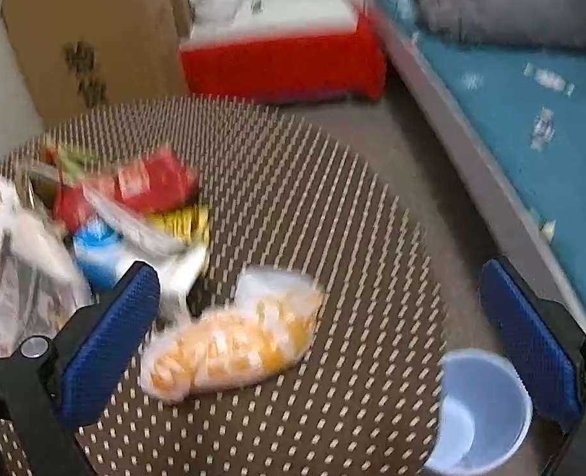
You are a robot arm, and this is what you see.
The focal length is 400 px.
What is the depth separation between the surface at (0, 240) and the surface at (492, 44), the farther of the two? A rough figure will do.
72 cm
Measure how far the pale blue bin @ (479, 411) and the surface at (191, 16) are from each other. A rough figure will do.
156 cm
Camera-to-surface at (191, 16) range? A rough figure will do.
130 cm
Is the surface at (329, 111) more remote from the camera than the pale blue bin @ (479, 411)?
Yep
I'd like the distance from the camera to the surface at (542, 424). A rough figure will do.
77 cm
